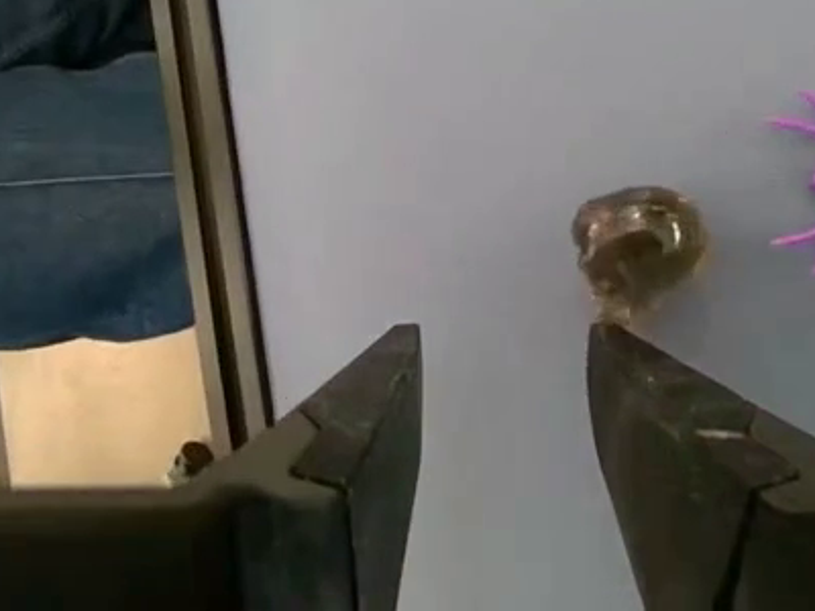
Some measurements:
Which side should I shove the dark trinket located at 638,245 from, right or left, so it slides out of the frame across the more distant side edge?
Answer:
right
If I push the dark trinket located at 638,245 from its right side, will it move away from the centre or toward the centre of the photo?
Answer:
toward the centre
